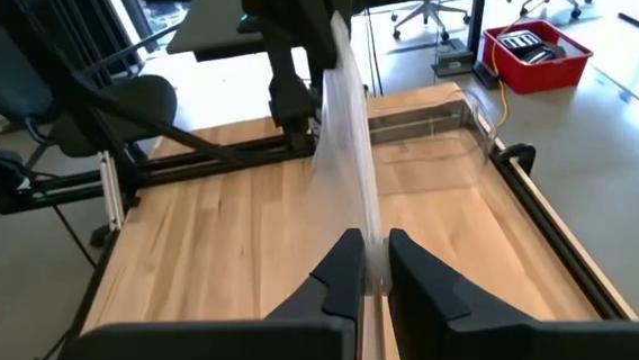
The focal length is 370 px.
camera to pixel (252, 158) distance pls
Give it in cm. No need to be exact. 78 centimeters
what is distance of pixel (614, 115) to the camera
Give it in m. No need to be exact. 1.93 meters
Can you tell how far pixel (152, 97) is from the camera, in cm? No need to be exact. 147 centimeters
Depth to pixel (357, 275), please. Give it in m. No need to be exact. 0.07 meters
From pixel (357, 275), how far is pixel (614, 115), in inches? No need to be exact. 99 inches
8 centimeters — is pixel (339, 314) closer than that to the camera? yes
